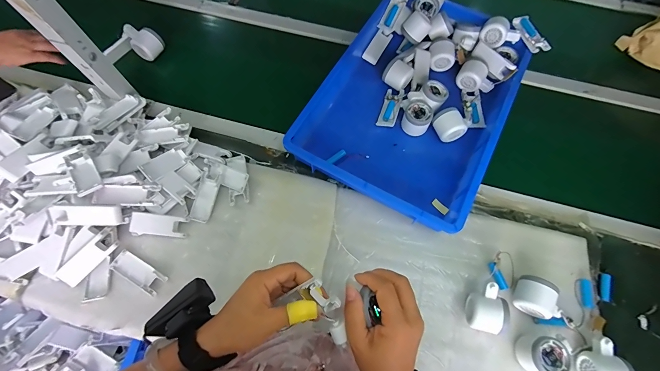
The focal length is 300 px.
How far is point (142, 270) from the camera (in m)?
0.542
